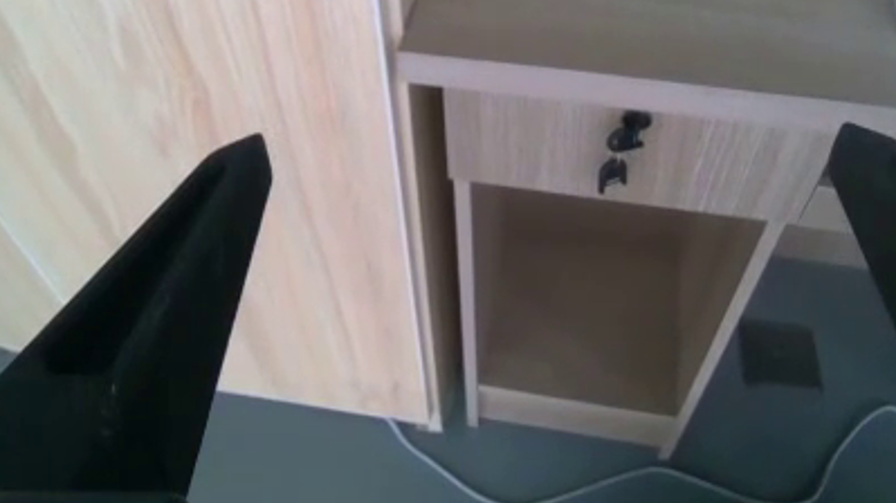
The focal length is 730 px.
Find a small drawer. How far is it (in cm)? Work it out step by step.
Pixel: (710, 165)
Edges: (447, 135), (817, 179)
Size in pixels = √((817 - 447)² + (179 - 135)²) = 373 px
Actual size ≈ 28.6 cm
Depth = focal length × actual size / size in pixels = 730 × 28.6 / 373 = 56.0 cm
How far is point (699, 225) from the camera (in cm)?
94.8
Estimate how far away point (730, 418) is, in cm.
105.4
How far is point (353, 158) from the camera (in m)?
0.599
